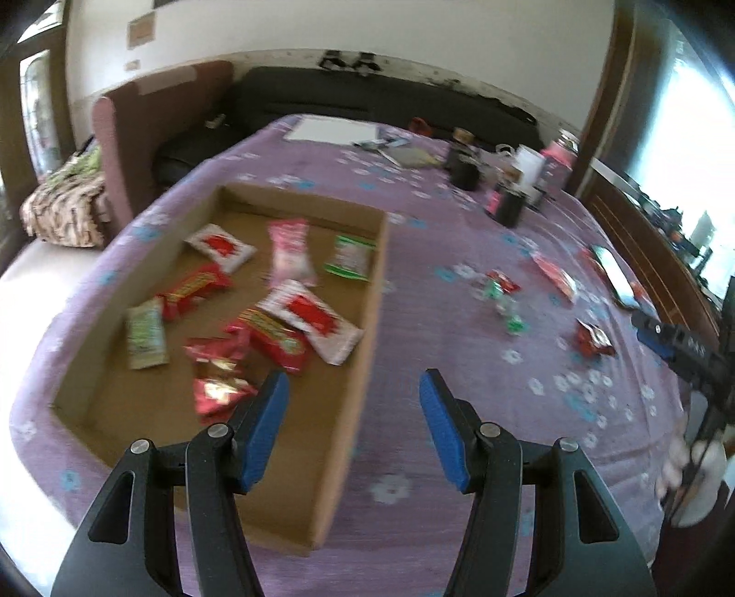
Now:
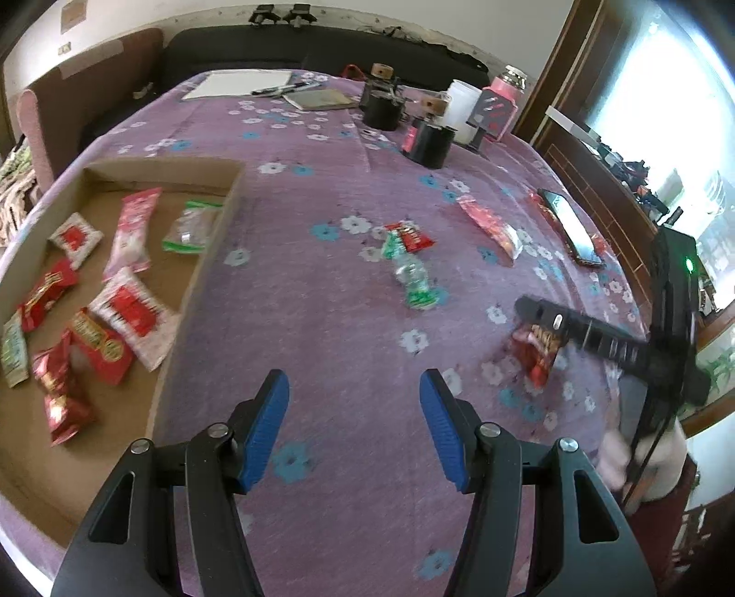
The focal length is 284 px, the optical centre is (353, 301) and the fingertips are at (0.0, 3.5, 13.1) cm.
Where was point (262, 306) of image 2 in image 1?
[410, 324]
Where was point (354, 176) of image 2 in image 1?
[457, 232]
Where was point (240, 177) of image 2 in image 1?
[386, 224]
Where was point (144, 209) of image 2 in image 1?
[300, 235]
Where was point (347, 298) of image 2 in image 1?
[467, 324]
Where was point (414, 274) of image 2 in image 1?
[511, 310]
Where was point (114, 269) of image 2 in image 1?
[280, 280]
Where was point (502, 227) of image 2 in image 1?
[564, 277]
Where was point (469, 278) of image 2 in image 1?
[543, 316]
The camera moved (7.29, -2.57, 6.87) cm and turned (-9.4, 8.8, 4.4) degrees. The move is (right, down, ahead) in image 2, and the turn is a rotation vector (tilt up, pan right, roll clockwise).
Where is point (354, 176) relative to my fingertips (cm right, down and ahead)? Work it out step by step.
Same point in image 1: (457, 232)
Lens distortion: too large to triangulate
Depth by eye ≈ 27.9 cm
Right of the camera ≈ 0.0 cm
Down from the camera ≈ -13.2 cm
Offset = (right, down, depth) - fingertips = (0.0, -13.2, 27.9) - (0.0, 3.5, 13.1) = (0.0, -16.7, 14.8) cm
If I closed now, would that point be between the fingertips? no
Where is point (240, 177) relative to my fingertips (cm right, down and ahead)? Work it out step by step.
Same point in image 1: (386, 224)
Lens distortion: too large to triangulate
Depth by eye ≈ 19.2 cm
Right of the camera ≈ -8.8 cm
Down from the camera ≈ -9.7 cm
Offset = (right, down, depth) - fingertips = (-8.8, -9.7, 19.2) - (0.0, 3.5, 13.1) = (-8.8, -13.2, 6.1) cm
If I closed now, would that point be between the fingertips? no
